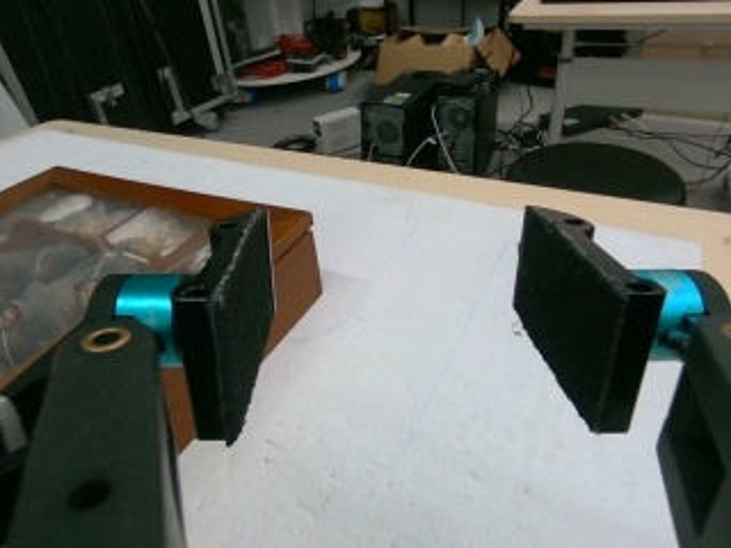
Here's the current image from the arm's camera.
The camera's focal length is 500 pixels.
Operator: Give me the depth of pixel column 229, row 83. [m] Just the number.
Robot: 2.533
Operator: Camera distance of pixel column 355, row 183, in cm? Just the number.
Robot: 47.0
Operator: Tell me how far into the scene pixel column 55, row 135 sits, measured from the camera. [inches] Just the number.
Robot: 25.6
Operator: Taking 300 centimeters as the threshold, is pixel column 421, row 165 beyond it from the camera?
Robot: nope
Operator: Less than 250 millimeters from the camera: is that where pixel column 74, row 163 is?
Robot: nope
